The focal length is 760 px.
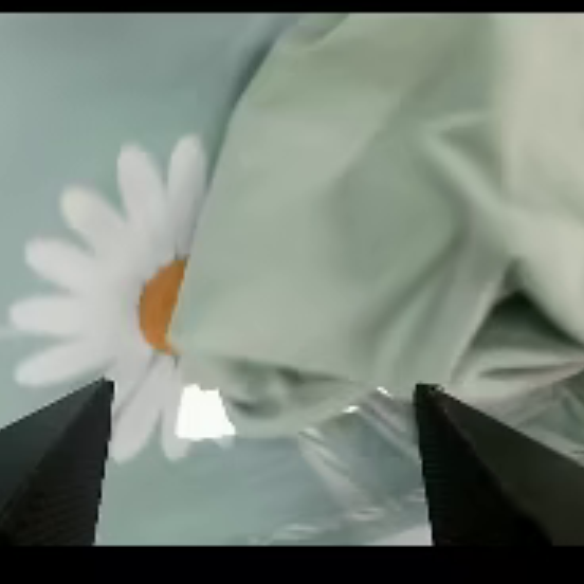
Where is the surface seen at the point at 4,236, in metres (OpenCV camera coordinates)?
(-0.085, -0.017, 0.225)

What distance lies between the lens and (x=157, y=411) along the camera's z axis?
0.884 feet

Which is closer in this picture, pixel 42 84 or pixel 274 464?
pixel 42 84

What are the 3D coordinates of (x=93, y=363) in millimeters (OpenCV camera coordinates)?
(-66, 24, 251)

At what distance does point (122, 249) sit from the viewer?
245 mm

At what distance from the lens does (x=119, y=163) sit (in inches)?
9.33

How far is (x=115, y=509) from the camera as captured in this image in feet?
0.897

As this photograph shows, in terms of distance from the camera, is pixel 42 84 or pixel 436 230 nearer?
pixel 42 84

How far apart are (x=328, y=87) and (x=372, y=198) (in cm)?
4.6

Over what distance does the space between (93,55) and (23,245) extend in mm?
61

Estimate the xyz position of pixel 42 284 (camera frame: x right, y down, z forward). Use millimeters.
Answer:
(-77, -2, 235)

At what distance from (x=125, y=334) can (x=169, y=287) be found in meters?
0.022

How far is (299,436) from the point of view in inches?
12.10

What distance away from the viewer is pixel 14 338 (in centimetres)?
23.5

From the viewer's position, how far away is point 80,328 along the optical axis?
0.804 feet

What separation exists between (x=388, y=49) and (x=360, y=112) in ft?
0.081

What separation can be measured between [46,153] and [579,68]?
0.222 meters

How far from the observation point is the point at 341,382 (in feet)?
1.001

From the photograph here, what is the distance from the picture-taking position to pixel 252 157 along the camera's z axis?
0.259m

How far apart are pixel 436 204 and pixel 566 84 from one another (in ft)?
0.261
